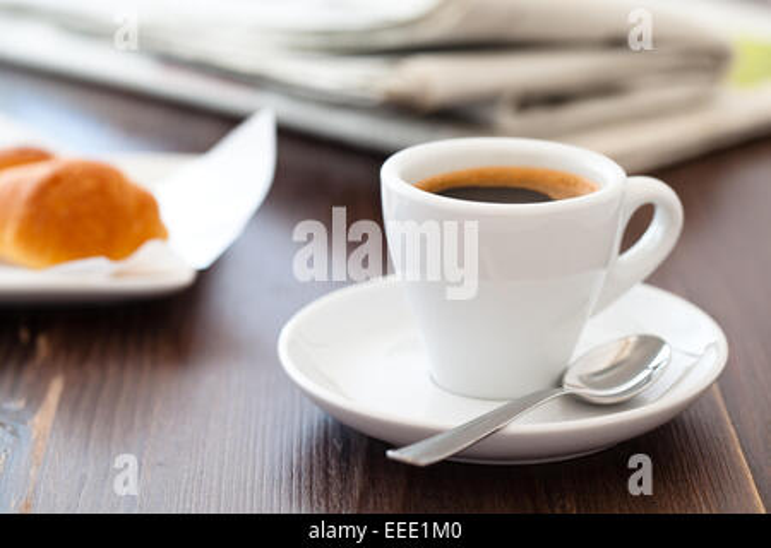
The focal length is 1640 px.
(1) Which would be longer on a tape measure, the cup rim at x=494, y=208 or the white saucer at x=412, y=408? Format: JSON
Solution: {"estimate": "white saucer"}
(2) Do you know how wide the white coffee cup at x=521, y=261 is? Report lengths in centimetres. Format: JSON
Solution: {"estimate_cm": 6.4}
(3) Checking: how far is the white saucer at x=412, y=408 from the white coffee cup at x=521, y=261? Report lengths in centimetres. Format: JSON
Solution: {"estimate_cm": 5.2}
